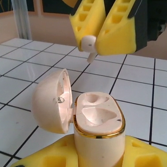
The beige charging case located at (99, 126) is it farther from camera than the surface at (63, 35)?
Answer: no
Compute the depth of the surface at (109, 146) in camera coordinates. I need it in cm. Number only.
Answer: 6.6
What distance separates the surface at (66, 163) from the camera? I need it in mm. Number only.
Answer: 66
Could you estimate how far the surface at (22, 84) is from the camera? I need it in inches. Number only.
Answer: 17.9
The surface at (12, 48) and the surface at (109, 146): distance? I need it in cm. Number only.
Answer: 68.8
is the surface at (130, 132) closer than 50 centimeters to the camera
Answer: yes
